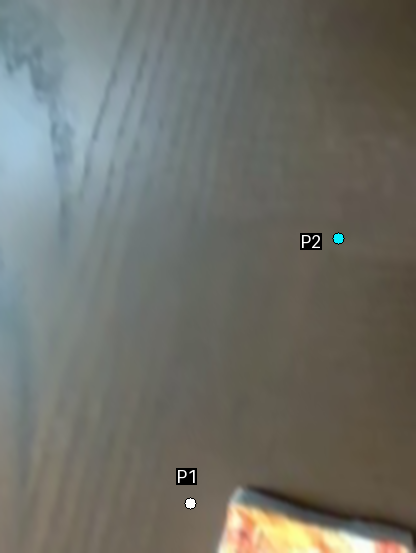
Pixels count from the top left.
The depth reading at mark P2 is 327 millimetres.
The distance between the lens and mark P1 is 336 millimetres.
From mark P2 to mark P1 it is 123 millimetres.
